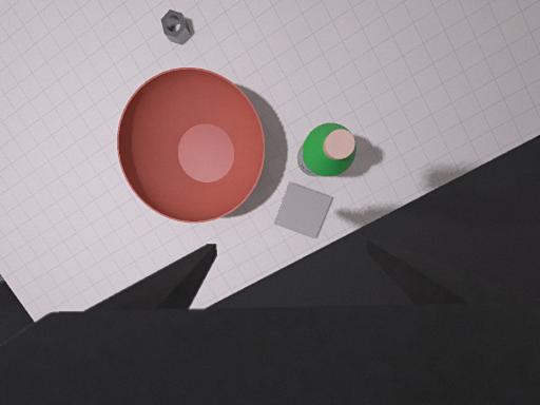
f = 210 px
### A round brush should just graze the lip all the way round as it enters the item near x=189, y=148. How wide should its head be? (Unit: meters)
approx. 0.227 m

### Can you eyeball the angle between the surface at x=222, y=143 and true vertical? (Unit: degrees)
approx. 90°

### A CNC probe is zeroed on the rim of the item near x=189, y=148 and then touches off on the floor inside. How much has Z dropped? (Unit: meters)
approx. 0.068 m

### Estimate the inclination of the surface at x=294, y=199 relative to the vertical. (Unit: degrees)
approx. 90°

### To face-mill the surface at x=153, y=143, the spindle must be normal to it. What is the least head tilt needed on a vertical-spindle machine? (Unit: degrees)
approx. 41°

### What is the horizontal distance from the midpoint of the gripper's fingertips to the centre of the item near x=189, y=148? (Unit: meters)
approx. 0.174 m

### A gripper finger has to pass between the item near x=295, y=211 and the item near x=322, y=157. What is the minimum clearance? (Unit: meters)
approx. 0.024 m

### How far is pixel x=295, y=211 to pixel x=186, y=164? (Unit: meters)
approx. 0.224 m

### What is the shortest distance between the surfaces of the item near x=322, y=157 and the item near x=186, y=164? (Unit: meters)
approx. 0.053 m

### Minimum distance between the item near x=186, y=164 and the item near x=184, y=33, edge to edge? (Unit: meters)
approx. 0.087 m

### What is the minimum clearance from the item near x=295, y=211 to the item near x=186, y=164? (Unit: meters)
approx. 0.067 m

